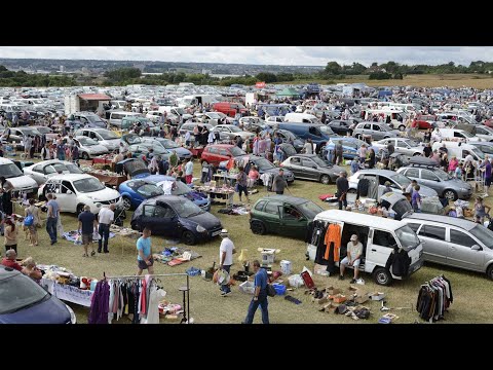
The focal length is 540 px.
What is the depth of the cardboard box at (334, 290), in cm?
1200.8
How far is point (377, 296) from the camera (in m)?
11.750
